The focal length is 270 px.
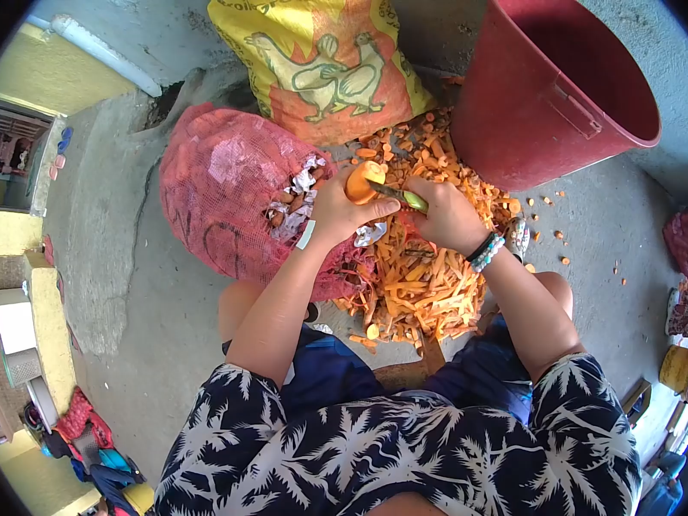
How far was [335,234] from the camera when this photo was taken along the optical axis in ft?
0.98

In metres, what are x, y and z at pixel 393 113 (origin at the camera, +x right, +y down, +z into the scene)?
(0.136, -0.399, 0.645)

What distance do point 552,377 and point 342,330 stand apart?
25.48 inches

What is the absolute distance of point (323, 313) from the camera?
2.646 feet

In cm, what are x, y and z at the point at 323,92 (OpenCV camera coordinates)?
(-4.9, -38.3, 52.4)

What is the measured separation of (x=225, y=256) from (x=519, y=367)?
68.2cm

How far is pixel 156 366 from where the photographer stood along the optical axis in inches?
37.02

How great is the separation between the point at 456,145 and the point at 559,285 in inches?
22.75

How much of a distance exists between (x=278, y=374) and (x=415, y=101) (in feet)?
2.51

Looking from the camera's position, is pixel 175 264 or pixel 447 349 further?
pixel 175 264

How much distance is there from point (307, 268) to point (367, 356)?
1.892 feet

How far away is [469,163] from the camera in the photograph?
2.241 feet

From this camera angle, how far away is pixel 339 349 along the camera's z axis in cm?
44.8

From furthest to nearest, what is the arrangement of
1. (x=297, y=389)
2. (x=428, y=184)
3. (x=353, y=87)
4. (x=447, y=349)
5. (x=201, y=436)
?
(x=447, y=349)
(x=353, y=87)
(x=297, y=389)
(x=428, y=184)
(x=201, y=436)

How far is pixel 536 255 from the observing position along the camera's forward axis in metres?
0.69

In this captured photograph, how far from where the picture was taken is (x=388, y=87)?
563 mm

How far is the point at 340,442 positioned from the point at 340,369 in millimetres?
225

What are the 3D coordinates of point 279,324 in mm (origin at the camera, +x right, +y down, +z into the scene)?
(-76, 79, 302)

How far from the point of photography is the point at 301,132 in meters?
0.66

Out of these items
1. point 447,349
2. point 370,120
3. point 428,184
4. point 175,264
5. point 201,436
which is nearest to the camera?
point 201,436

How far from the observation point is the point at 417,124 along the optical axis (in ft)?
2.47

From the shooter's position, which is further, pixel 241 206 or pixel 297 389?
pixel 241 206

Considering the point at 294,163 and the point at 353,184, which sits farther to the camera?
the point at 294,163
